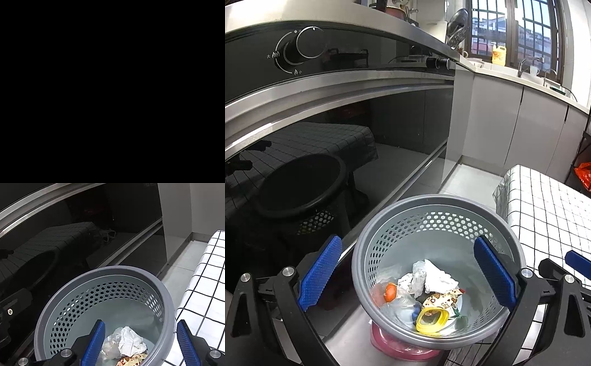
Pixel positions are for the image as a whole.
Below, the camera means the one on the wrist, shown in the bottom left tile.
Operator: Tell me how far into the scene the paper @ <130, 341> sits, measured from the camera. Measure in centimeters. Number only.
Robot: 37.6
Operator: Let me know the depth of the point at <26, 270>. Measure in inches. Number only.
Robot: 13.3
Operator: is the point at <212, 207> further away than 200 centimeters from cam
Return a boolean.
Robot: false
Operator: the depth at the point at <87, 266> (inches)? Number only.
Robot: 18.7
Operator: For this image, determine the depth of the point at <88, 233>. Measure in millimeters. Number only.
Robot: 447
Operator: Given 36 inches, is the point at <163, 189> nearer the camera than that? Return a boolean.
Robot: true
